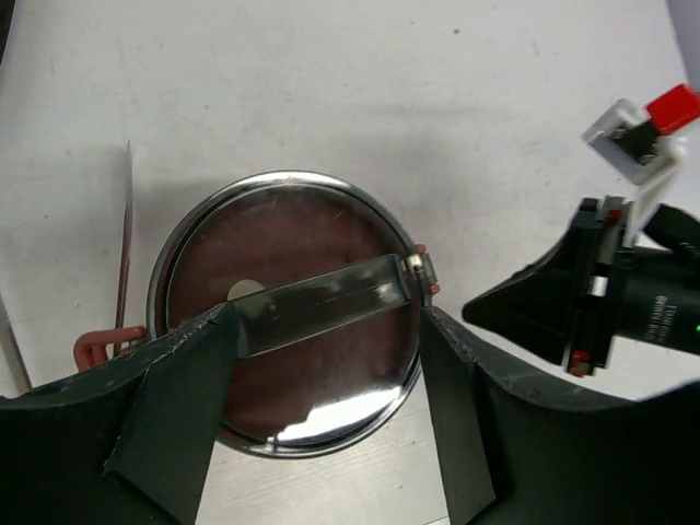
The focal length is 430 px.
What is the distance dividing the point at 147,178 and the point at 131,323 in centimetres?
11.4

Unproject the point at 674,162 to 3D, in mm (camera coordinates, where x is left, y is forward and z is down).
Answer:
(-165, 211, -52)

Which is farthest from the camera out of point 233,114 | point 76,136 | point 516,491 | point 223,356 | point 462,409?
point 233,114

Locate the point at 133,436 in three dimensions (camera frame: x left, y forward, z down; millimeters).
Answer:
(39, 80, 32)

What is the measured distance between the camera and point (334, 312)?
0.184 m

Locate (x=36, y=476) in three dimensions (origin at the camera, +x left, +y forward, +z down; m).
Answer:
(0.041, 0.058, 0.028)

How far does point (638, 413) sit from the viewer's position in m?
0.042

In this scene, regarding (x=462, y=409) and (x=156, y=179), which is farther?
(x=156, y=179)

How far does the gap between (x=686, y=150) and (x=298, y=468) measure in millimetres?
328

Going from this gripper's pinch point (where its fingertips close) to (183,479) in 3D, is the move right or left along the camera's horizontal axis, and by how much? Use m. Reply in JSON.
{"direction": "left", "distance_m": 0.033}

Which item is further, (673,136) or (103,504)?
(673,136)

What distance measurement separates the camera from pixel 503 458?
0.071 m

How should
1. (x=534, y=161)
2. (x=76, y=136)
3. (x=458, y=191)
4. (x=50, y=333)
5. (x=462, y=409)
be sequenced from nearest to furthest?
(x=462, y=409) < (x=50, y=333) < (x=76, y=136) < (x=458, y=191) < (x=534, y=161)

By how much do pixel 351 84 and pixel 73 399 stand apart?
15.95 inches

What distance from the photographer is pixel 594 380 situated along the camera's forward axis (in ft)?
1.496

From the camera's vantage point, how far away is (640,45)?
0.583m

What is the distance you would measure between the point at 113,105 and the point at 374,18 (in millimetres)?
271

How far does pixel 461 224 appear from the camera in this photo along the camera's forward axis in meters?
0.434

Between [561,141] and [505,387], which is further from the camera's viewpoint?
[561,141]

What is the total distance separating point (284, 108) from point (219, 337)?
30.6cm

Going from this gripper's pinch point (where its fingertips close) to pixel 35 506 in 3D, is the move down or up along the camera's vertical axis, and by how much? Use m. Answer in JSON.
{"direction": "down", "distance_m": 0.017}

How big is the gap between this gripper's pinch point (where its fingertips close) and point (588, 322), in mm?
181

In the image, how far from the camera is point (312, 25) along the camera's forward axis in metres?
0.414

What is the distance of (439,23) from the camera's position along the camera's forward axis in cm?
46.8

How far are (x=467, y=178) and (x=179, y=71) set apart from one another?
29.1 cm

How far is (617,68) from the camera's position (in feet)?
1.832

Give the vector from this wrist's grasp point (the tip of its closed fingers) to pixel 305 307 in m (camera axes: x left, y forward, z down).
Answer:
(0.010, 0.031, 0.000)
